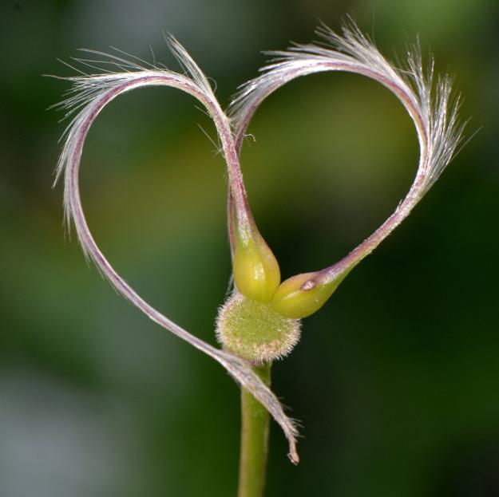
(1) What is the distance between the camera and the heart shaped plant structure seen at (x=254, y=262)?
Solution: ~2.3in
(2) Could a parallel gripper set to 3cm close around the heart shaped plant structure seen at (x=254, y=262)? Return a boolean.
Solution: true
